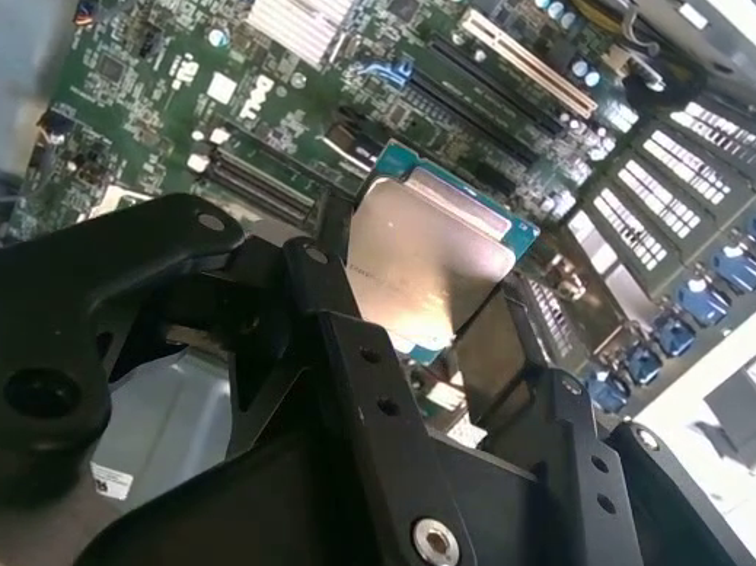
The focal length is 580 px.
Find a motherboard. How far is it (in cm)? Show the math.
Location: (242, 73)
Edge pixels: (59, 89), (621, 68)
Apparent span = sqrt((621 - 59)**2 + (89 - 68)**2) = 562 px
Actual span ~ 30.2 cm
Depth = focal length * actual span / apparent span = 580 * 30.2 / 562 = 31.2 cm
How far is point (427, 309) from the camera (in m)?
0.153
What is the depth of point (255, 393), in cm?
10.6
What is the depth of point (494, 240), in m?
0.144
